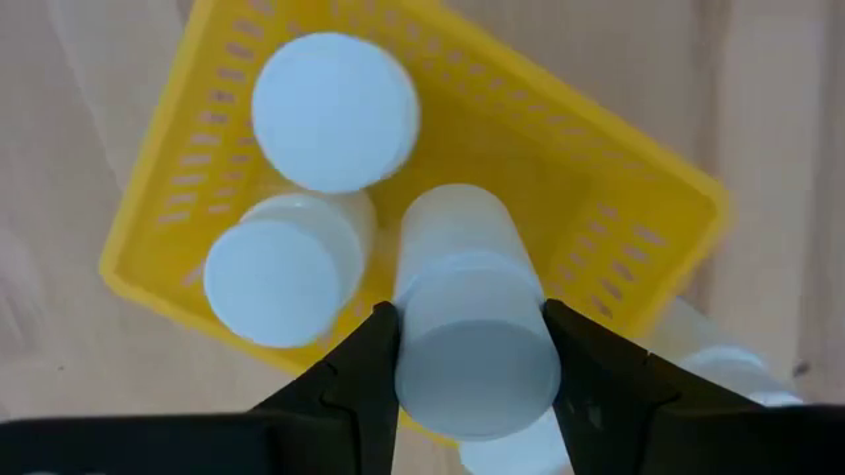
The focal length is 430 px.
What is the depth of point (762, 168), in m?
0.185
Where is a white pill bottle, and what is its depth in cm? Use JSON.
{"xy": [470, 329], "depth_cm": 8.2}
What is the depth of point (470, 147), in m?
0.180
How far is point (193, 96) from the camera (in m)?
0.126
